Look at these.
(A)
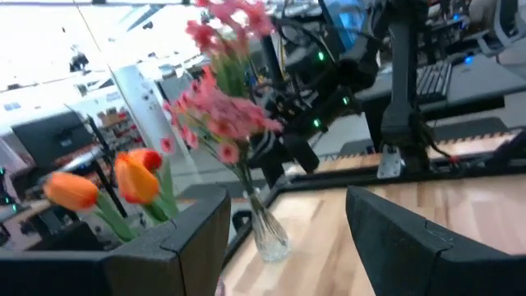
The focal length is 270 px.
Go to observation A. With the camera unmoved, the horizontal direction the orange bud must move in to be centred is right.
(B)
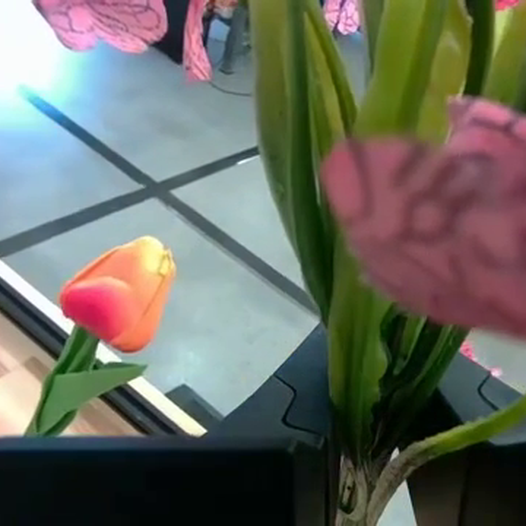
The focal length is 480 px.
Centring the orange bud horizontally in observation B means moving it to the right.
